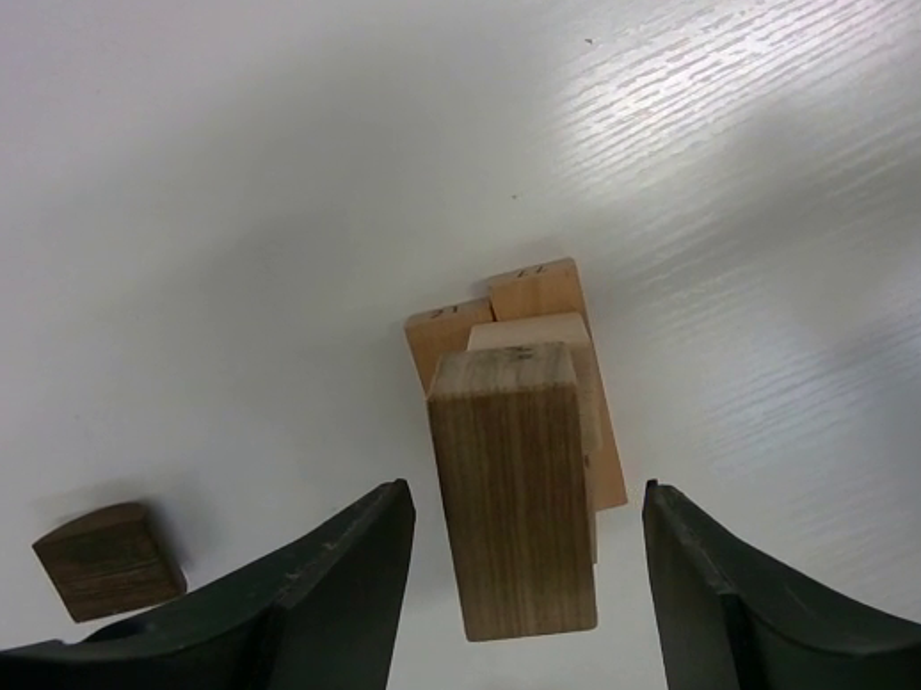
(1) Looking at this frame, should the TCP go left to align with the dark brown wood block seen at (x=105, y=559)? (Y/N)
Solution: Y.
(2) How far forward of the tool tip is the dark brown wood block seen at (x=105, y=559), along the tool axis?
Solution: Roughly 1.8 cm.
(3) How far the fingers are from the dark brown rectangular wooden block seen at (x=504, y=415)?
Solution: Roughly 2.4 cm.
